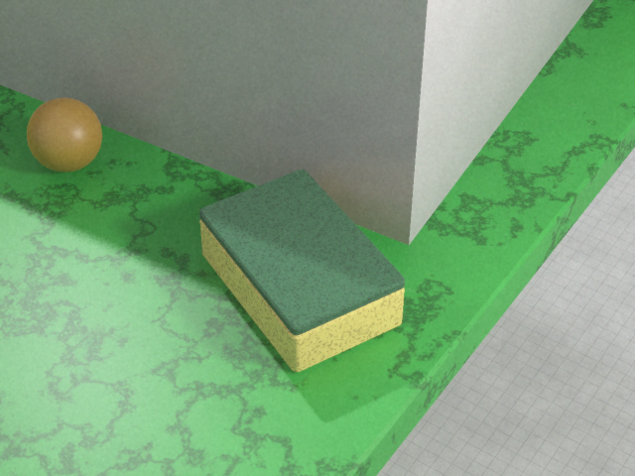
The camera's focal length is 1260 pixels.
Judging by eye, the spot at pixel [262, 6] is 64.2 centimetres from the camera.
The depth of the sponge at [302, 269] is 63.4 centimetres.
The depth of the ball at [63, 135] is 70.9 centimetres.
From where the picture was taken, the spot at pixel [201, 239] is about 67.8 centimetres away.
Of the spot at pixel [537, 241] and the spot at pixel [470, 417], the one in front from the camera's view is the spot at pixel [537, 241].
Between the ball at [63, 135] and the sponge at [302, 269], the distance is 17.0 centimetres.
The spot at pixel [333, 322] has a depth from the camera of 61.8 centimetres.
